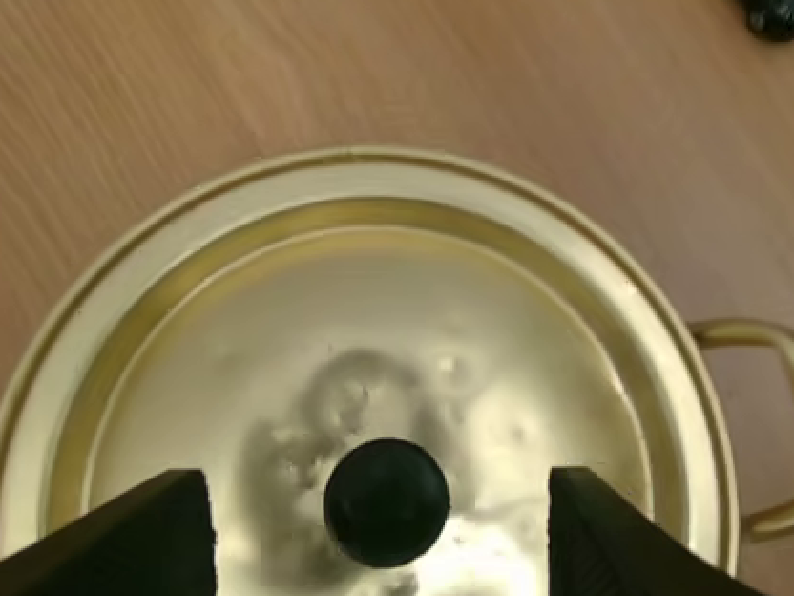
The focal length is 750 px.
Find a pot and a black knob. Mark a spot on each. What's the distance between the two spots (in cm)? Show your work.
Pot: pixel (323, 302), depth ≈ 17.9 cm
Black knob: pixel (388, 491), depth ≈ 15.3 cm
Offset in the image plane ≈ 4.3 cm
Depth offset = 17.9 - 15.3 = 2.6 cm
Total distance = sqrt(offset in the image plane^2 + depth offset^2) = sqrt(4.3^2 + 2.6^2) = 5.0 cm
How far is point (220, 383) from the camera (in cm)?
17.3
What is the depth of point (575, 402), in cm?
18.3
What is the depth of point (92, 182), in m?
0.247
